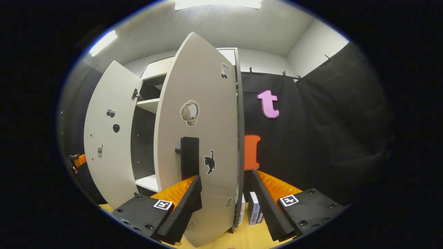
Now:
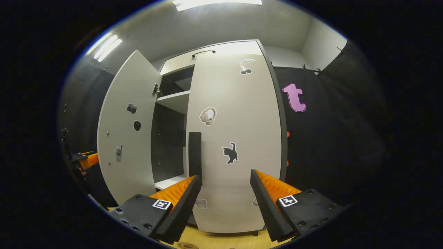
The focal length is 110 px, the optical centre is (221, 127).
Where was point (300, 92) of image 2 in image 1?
[275, 98]
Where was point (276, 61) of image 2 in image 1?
[258, 66]
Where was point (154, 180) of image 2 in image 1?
[134, 178]
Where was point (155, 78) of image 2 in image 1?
[135, 83]
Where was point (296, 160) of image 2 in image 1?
[267, 163]
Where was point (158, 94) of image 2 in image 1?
[138, 98]
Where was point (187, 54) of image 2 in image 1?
[168, 60]
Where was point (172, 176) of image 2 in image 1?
[149, 174]
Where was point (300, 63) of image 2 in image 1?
[281, 70]
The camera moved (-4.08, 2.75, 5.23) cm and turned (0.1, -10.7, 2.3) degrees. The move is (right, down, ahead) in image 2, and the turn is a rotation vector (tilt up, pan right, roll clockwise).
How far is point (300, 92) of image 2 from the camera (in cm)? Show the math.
In image 1: (275, 98)
Lens distortion: too large to triangulate
Estimated depth ≈ 68.0 cm
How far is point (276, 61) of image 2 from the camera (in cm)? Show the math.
In image 1: (258, 66)
Lens distortion: too large to triangulate
Estimated depth ≈ 103.4 cm
